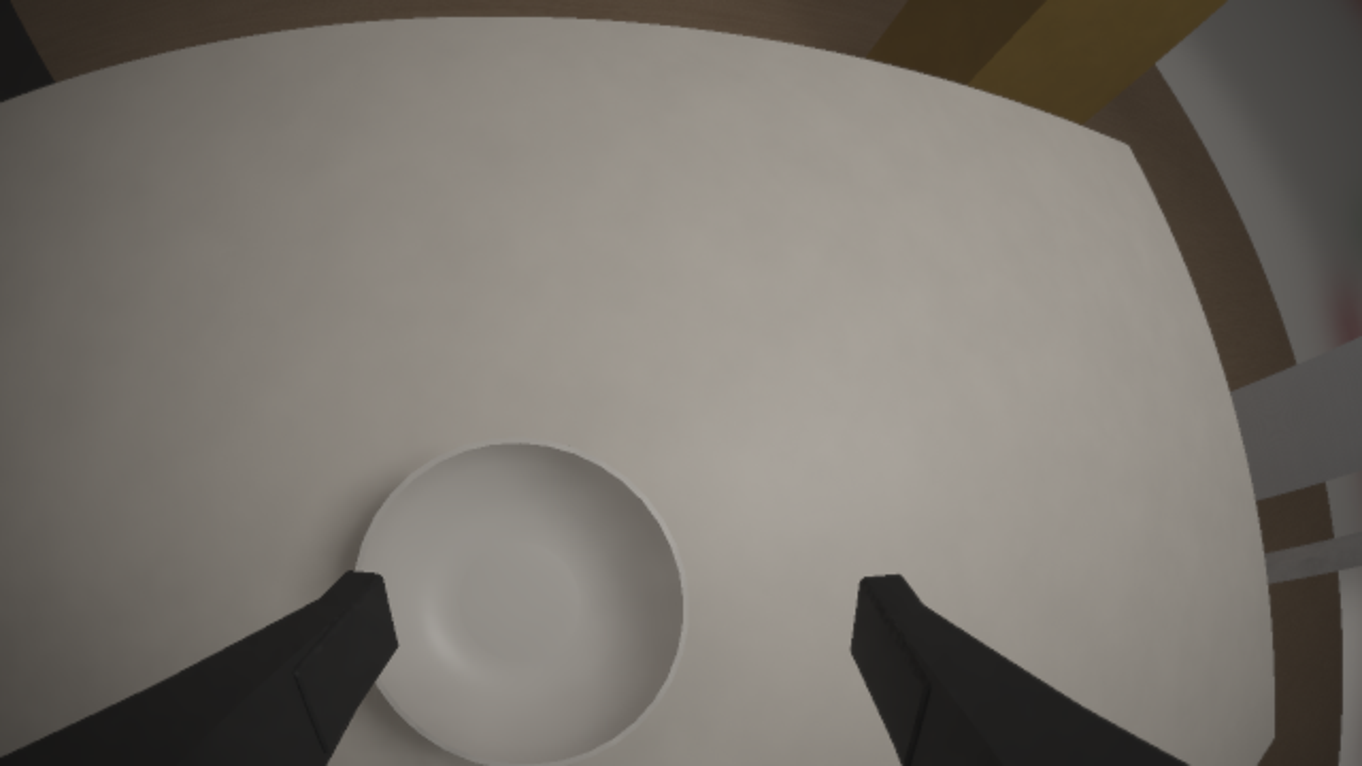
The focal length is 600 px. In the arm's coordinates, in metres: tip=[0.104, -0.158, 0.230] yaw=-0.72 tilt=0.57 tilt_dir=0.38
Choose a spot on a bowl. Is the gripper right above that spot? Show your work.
Bowl: pixel (526, 603)
Going straight down, the gripper lands at: (537, 593)
Gap right in the image ~ -0.005 m
Gap up in the image ~ -0.006 m
Image right, in the arm's axes = (cos(yaw), sin(yaw)) = (cos(-0.72), sin(-0.72)) = (0.752, -0.659)
Image up, in the arm's axes = (-sin(yaw), cos(yaw)) = (0.659, 0.752)
Move = gap right * image right + gap up * image up = -0.005 * (0.752, -0.659) + (-0.006) * (0.659, 0.752) = (-0.008, -0.001) m
Goal = tip + move = (0.104, -0.158) + (-0.008, -0.001) = (0.096, -0.159) m
Distance to move = sqrt((-0.008)**2 + (-0.001)**2) = 0.008 m
Lined up (within 0.02 m)? 0.008 < 0.02, so yes
